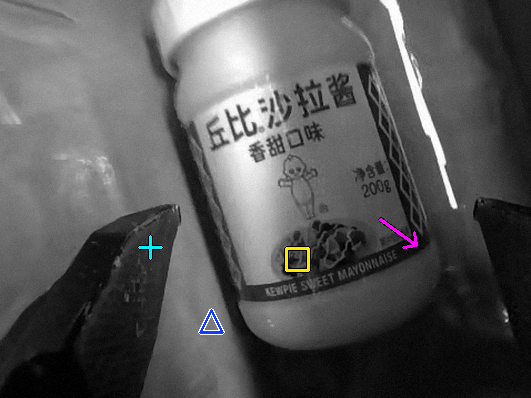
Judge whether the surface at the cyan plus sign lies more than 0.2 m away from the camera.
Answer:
Nope.
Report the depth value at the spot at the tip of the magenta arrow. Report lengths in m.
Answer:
0.105 m.
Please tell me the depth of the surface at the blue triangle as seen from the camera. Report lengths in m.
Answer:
0.116 m.
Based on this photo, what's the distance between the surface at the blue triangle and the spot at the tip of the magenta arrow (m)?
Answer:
0.056 m.
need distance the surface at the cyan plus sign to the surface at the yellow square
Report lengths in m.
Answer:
0.034 m.
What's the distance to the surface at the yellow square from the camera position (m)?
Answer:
0.102 m.
